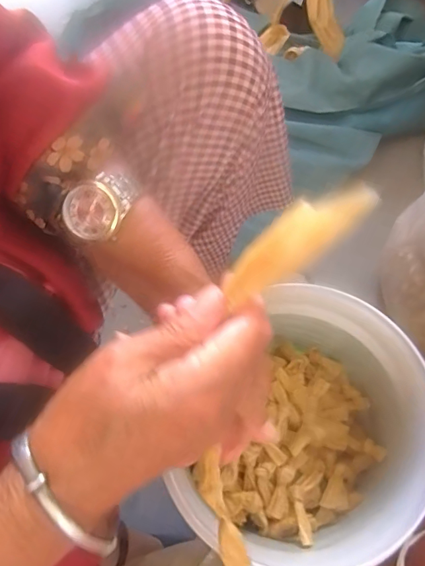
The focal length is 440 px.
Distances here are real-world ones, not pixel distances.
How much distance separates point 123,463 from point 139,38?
277 millimetres

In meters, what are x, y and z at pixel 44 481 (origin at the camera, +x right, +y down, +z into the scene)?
(-0.066, 0.079, 0.173)

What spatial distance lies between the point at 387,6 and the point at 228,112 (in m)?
0.701

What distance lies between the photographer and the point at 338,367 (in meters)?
0.570

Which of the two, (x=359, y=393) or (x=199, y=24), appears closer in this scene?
(x=199, y=24)

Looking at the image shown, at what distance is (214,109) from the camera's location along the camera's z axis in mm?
315

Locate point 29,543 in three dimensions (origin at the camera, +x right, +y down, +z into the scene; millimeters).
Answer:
(-72, 102, 172)

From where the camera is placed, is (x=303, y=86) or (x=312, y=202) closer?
(x=312, y=202)

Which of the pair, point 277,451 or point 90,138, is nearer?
point 90,138

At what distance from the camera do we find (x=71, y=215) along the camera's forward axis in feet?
0.921

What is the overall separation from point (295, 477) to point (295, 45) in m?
0.825

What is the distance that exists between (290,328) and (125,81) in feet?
1.195

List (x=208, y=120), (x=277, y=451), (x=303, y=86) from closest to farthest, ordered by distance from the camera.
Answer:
(x=208, y=120)
(x=277, y=451)
(x=303, y=86)

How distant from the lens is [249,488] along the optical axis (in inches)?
18.71

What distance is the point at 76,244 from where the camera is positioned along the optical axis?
291 mm

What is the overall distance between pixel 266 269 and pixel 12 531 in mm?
145

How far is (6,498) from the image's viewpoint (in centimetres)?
17.4

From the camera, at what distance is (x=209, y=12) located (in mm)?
302

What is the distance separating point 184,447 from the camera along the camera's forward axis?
179 mm

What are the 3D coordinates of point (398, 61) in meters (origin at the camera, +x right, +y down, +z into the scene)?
(0.306, -0.364, 0.720)

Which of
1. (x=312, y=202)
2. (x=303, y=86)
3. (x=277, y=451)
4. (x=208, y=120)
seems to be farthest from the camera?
(x=303, y=86)

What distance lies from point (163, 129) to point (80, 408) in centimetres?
21.4

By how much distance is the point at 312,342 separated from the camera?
1.893 ft
